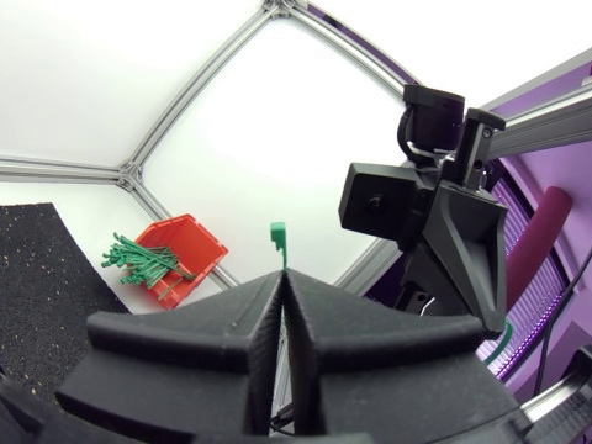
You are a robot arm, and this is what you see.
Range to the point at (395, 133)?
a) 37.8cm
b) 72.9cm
b) 72.9cm
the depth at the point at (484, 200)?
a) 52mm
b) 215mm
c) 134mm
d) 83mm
c) 134mm
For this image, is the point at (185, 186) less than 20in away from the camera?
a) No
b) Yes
a) No
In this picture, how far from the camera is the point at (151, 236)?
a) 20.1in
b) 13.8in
a) 20.1in
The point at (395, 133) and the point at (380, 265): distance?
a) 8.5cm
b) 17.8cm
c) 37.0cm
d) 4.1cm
c) 37.0cm
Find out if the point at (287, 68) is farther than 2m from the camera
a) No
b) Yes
a) No
